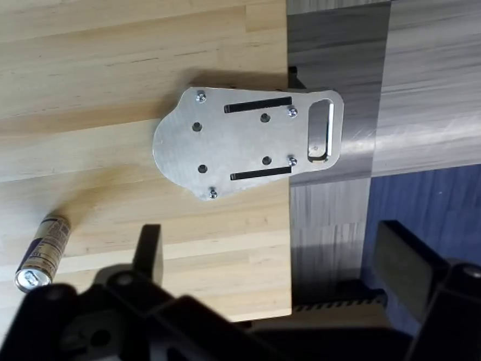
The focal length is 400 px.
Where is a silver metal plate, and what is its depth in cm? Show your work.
Position in the image: (217, 147)
Edges: (153, 141), (339, 146)
Span in pixels = sqrt((339 - 153)**2 + (146 - 141)**2) = 186 px
True span ~ 28.5 cm
Depth = focal length * true span / span in pixels = 400 * 28.5 / 186 = 61.3 cm
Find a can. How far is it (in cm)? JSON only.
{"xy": [36, 271], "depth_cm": 56.2}
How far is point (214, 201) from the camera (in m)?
0.671
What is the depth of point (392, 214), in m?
1.597
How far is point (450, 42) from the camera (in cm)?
125.4
